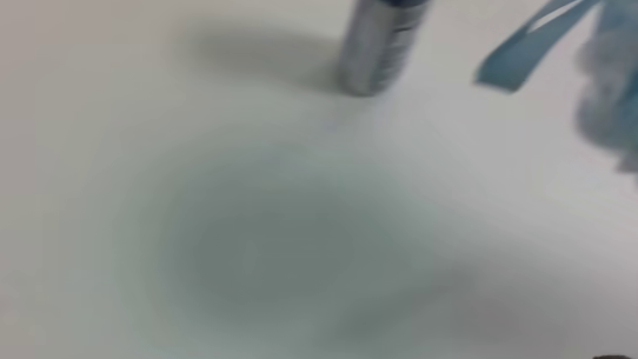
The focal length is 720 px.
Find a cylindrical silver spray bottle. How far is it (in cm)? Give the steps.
Position in the image: (379, 39)
Opposite edges: (353, 14), (413, 38)
Apparent span = √((413 - 353)² + (38 - 14)²) = 65 px
Actual span ≈ 4.5 cm
Distance = focal length · actual span / apparent span = 720 · 4.5 / 65 = 49.8 cm
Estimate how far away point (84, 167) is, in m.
0.502
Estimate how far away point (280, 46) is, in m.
0.557
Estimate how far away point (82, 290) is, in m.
0.471
